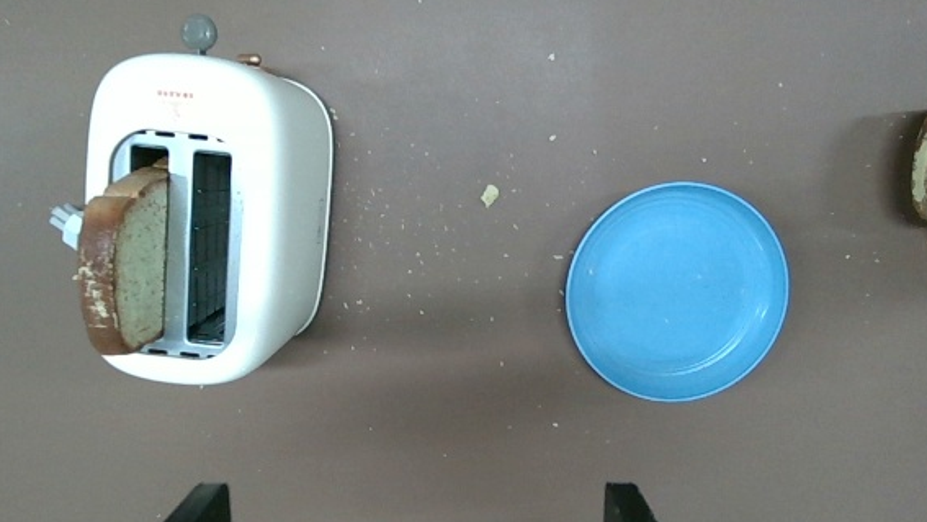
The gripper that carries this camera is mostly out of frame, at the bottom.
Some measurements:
**The toaster located at x=242, y=135: nearer than 20 cm to the end effector's fingertips? Yes or no?**
No.

